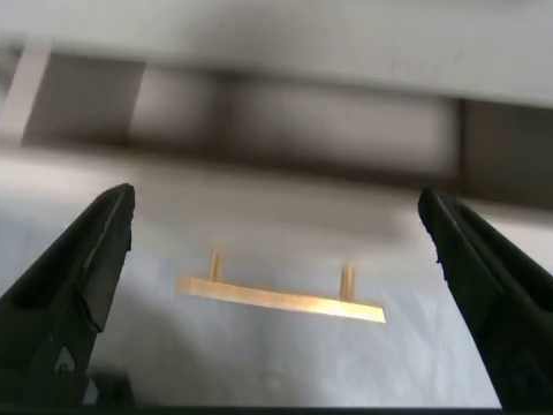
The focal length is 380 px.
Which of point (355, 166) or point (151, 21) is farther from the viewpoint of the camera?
point (355, 166)

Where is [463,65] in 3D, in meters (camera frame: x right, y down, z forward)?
(0.084, -0.064, 0.174)

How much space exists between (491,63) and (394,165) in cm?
21.7

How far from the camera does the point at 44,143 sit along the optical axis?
23.9 centimetres

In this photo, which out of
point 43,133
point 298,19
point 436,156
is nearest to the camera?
point 298,19

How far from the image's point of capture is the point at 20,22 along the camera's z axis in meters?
0.165

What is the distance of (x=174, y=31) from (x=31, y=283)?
0.422 ft

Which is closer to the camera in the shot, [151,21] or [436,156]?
[151,21]

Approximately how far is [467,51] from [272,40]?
83 mm

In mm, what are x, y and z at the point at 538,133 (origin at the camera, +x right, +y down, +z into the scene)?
(167, -48, 250)

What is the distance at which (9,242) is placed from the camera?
2.291 ft

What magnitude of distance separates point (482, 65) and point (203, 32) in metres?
0.125

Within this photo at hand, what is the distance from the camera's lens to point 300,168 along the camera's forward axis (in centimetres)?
38.4

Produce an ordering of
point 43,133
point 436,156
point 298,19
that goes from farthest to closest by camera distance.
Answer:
point 436,156, point 43,133, point 298,19

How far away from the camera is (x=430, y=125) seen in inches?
15.38

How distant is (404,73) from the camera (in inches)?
7.17

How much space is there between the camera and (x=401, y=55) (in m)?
0.171

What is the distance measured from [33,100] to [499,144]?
0.329 meters

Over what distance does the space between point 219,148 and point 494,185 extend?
246mm

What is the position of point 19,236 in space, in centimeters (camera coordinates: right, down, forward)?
(-50.4, 5.8, 70.2)

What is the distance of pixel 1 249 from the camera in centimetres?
69.4

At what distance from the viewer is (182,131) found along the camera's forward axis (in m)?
0.385
